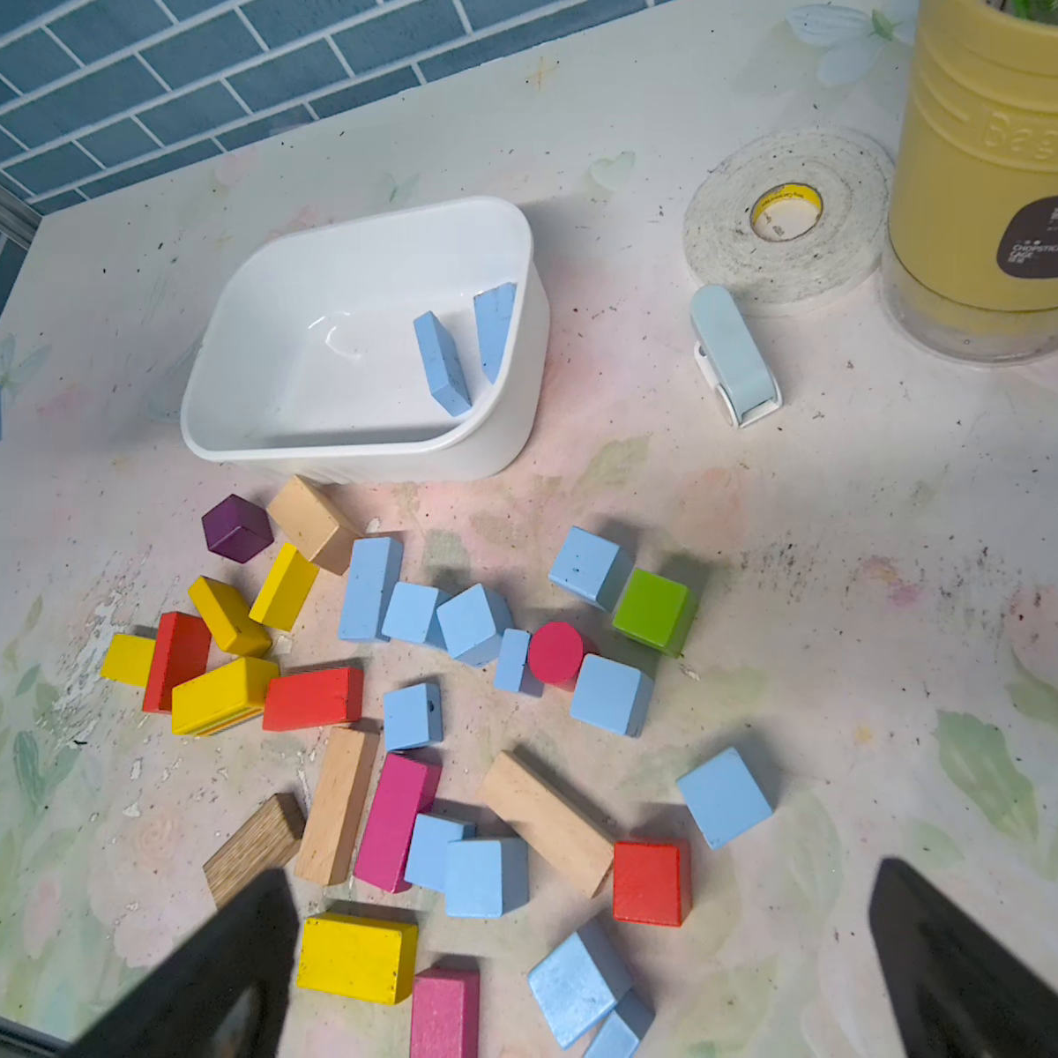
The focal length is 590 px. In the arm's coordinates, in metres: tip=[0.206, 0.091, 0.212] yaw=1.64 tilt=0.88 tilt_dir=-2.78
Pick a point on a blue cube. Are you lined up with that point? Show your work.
Blue cube: at (727, 802)
Going straight down, the gripper lands at: (713, 831)
Error right in the image: about 0.007 m
Error up in the image: about 0.011 m
Image right, in the arm's axes = (cos(yaw), sin(yaw)) = (cos(1.64), sin(1.64)) = (-0.069, 0.998)
Image up, in the arm's axes = (-sin(yaw), cos(yaw)) = (-0.998, -0.069)
Move = error right * image right + error up * image up = 0.007 * (-0.069, 0.998) + 0.011 * (-0.998, -0.069) = (-0.011, 0.006) m
New position = tip + move = (0.206, 0.091) + (-0.011, 0.006) = (0.195, 0.097) m
Length of the move = sqrt((-0.011)^2 + 0.006^2) = 0.013 m
Lined up (within 0.02 m)? 0.013 < 0.02, so yes
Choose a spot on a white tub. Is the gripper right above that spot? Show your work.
White tub: at (309, 394)
Going straight down, the gripper lands at: (713, 831)
Error right in the image: about -0.288 m
Error up in the image: about 0.283 m
Image right, in the arm's axes = (cos(yaw), sin(yaw)) = (cos(1.64), sin(1.64)) = (-0.069, 0.998)
Image up, in the arm's axes = (-sin(yaw), cos(yaw)) = (-0.998, -0.069)
Move = error right * image right + error up * image up = -0.288 * (-0.069, 0.998) + 0.283 * (-0.998, -0.069) = (-0.263, -0.307) m
New position = tip + move = (0.206, 0.091) + (-0.263, -0.307) = (-0.057, -0.216) m
Length of the move = sqrt((-0.263)^2 + (-0.307)^2) = 0.404 m
Lined up (within 0.02 m)? 0.404 >= 0.02, so no
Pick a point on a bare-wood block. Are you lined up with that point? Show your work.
Bare-wood block: at (263, 846)
Going straight down, the gripper lands at: (713, 831)
Error right in the image: about -0.255 m
Error up in the image: about -0.014 m
Image right, in the arm's axes = (cos(yaw), sin(yaw)) = (cos(1.64), sin(1.64)) = (-0.069, 0.998)
Image up, in the arm's axes = (-sin(yaw), cos(yaw)) = (-0.998, -0.069)
Move = error right * image right + error up * image up = -0.255 * (-0.069, 0.998) + (-0.014) * (-0.998, -0.069) = (0.032, -0.254) m
New position = tip + move = (0.206, 0.091) + (0.032, -0.254) = (0.238, -0.163) m
Length of the move = sqrt(0.032^2 + (-0.254)^2) = 0.256 m
Lined up (within 0.02 m)? 0.256 >= 0.02, so no
